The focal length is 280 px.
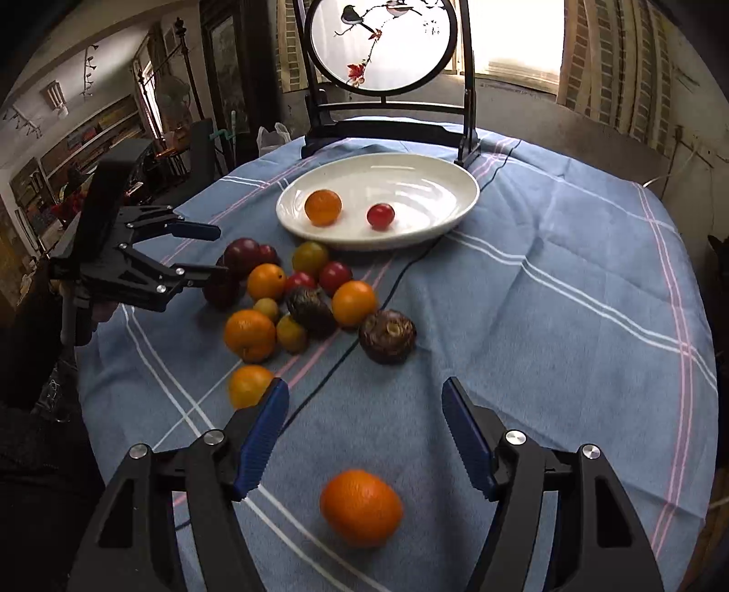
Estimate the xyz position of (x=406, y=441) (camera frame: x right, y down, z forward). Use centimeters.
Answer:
(2.6, 8.5, 16.5)

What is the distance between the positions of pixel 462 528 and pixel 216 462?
14.4cm

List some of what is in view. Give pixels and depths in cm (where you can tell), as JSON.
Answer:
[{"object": "black stand", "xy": [380, 42]}, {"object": "lone orange", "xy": [361, 508], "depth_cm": 10.8}, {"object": "blue striped tablecloth", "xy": [569, 318], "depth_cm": 20.8}, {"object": "white plate", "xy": [464, 181], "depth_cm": 33.1}, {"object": "black cable", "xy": [397, 282]}]

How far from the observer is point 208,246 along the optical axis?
13.57 inches

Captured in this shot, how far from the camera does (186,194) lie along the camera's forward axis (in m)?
1.580

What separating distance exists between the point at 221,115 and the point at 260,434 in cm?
216.9

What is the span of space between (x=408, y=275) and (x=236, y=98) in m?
1.833

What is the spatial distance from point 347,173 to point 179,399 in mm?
388

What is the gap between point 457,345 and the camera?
20.7 centimetres

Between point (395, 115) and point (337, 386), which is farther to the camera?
point (395, 115)

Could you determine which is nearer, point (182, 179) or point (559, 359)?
point (559, 359)

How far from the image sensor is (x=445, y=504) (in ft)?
0.438

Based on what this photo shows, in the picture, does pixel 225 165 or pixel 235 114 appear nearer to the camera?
pixel 235 114

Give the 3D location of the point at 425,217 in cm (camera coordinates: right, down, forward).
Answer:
(6.9, -10.9, 31.4)

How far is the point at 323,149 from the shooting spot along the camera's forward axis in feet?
1.845

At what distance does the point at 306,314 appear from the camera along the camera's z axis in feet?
0.672

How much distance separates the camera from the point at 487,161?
1.452ft

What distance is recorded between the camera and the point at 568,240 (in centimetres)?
27.7
